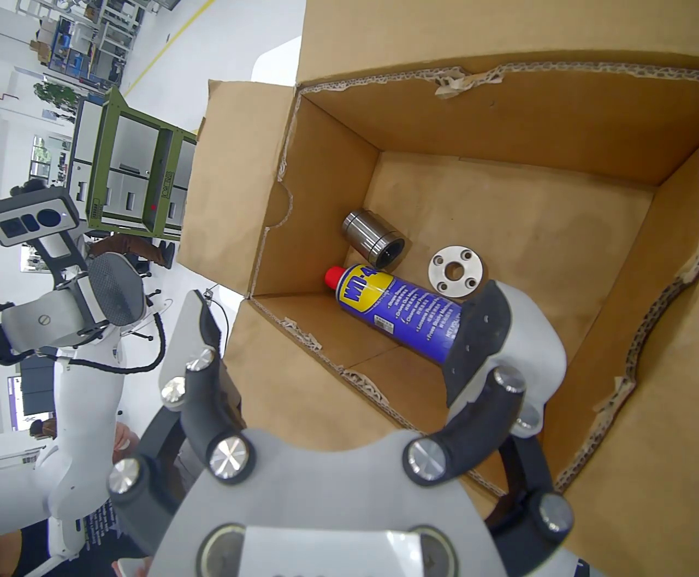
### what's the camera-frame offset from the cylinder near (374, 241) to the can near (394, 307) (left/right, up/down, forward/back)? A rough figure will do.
0.02 m to the right, 0.08 m down, 0.03 m back.

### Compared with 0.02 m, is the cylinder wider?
Yep.

